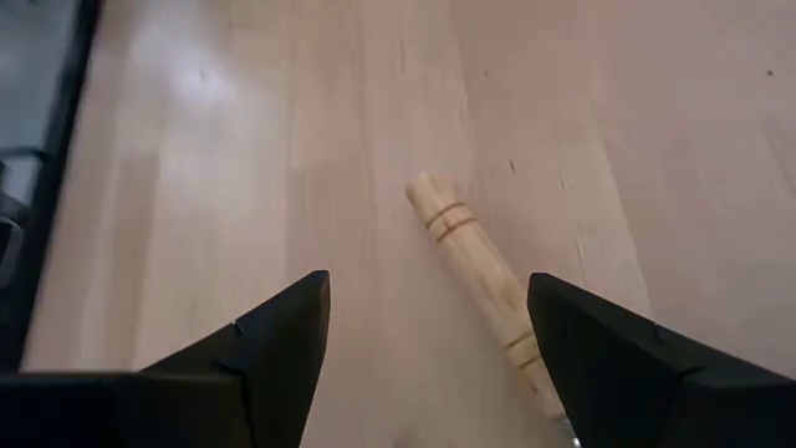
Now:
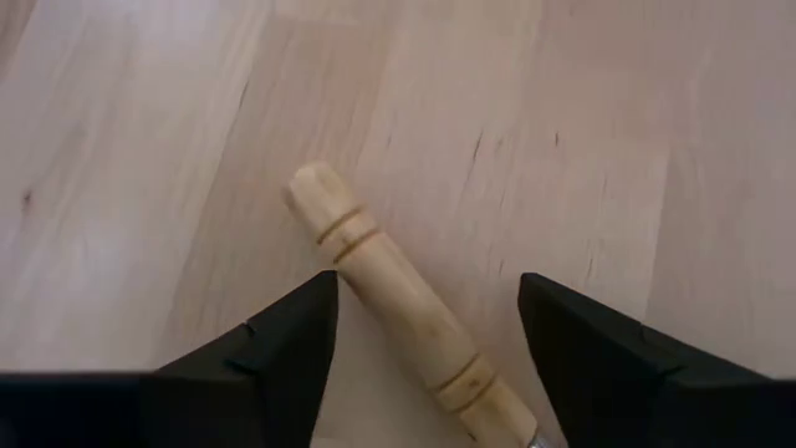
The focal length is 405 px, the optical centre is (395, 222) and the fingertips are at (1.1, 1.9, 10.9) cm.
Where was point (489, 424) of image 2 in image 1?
[543, 382]
